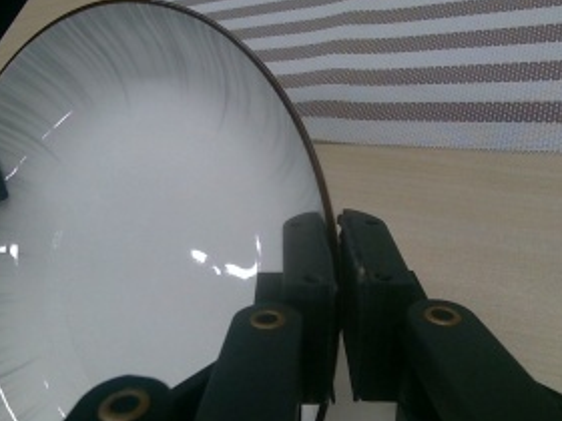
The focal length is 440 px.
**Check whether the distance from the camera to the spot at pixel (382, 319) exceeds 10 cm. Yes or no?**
No

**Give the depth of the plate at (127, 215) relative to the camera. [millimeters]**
That's 183 mm.

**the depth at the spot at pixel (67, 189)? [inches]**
About 7.6 in from the camera.

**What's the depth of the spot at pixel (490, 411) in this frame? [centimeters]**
About 4.9 cm.

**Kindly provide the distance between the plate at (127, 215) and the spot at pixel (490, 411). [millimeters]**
Best guess: 162 mm.

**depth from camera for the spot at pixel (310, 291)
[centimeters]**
Close to 7.6 cm.

